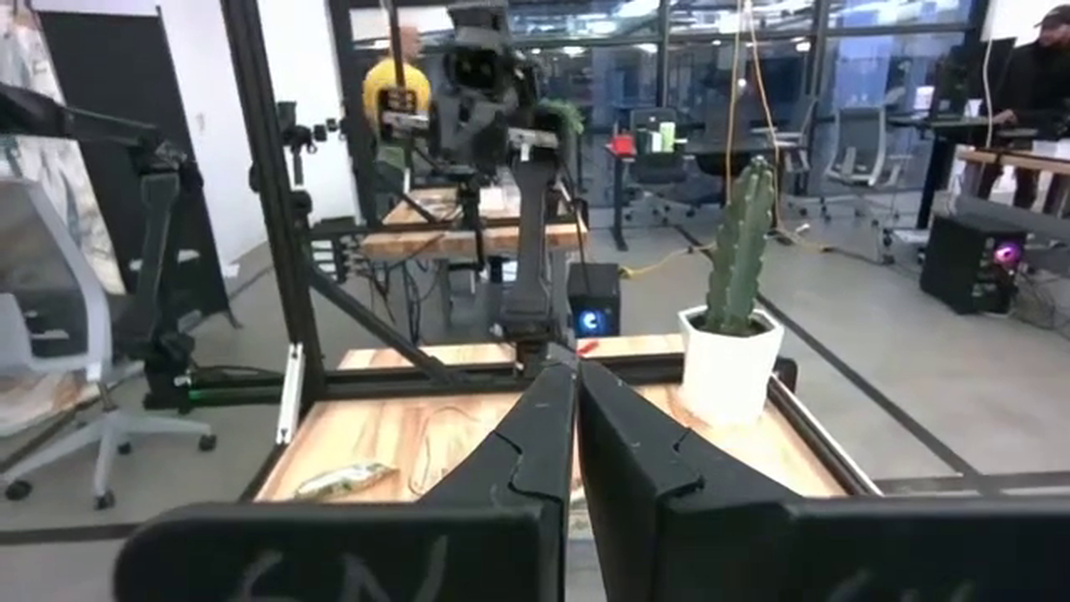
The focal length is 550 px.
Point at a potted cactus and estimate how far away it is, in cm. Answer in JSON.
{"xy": [733, 336], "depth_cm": 72.6}
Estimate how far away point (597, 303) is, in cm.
224.6
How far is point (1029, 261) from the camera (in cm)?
297.1
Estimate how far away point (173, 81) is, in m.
3.032
